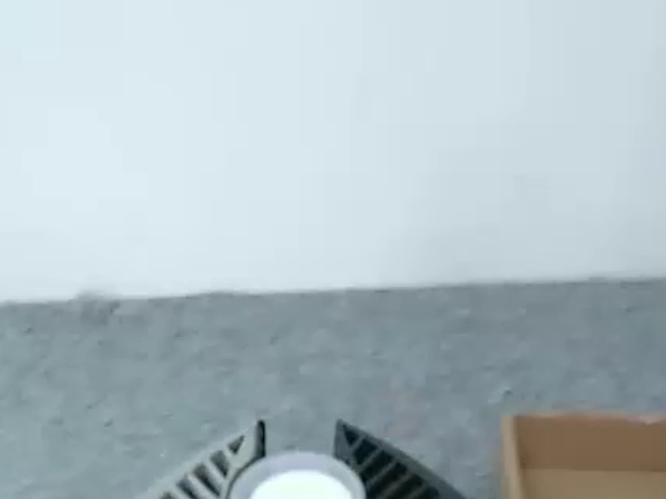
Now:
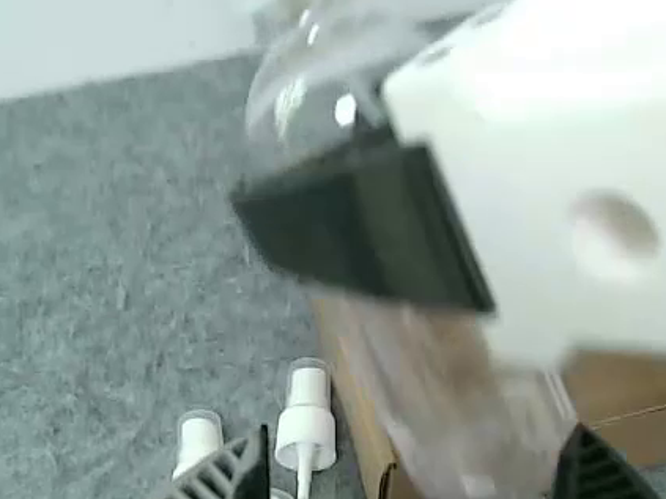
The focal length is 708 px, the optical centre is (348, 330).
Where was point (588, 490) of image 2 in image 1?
on the gripper
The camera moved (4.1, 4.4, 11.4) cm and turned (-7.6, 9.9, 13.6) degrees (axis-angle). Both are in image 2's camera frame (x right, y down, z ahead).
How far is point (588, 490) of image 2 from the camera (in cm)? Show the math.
Same point in image 1: it moves with the camera, so can't triangulate
Depth ≈ 10.5 cm
